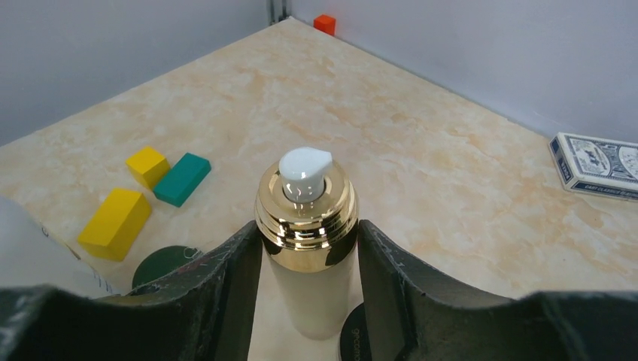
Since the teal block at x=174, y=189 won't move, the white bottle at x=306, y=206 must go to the left in the image to meet it.
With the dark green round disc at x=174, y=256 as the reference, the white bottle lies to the right in the picture.
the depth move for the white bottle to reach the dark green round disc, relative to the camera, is farther
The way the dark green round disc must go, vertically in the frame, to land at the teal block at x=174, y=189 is up.
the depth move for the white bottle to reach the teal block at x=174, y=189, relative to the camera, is farther
